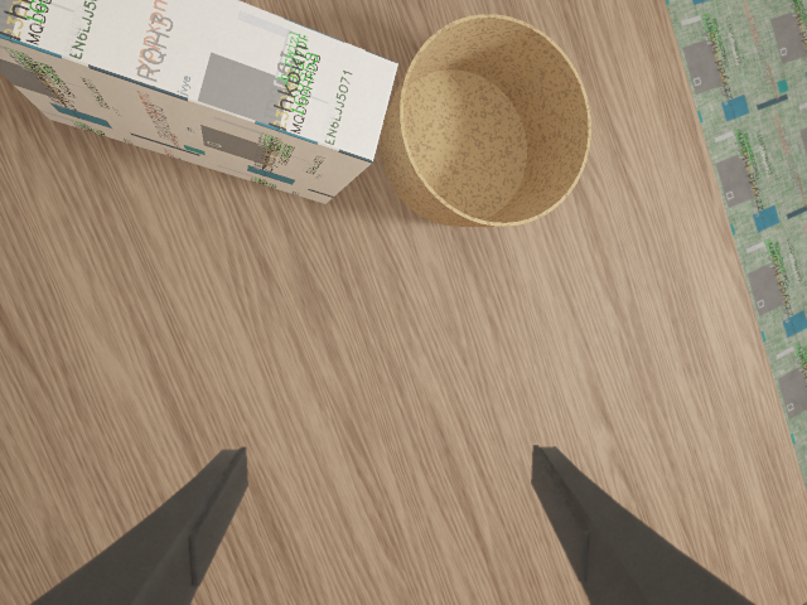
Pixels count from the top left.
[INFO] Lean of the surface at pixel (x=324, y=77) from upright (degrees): 90
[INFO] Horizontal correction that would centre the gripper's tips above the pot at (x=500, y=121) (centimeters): 19
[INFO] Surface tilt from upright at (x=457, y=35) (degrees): 5
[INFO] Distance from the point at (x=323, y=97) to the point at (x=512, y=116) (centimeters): 22
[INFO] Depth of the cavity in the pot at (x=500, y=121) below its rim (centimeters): 7
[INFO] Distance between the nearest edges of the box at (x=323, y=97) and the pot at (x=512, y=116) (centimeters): 2
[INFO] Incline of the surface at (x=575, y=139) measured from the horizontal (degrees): 85
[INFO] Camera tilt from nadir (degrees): 17
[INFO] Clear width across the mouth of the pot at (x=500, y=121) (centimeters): 13
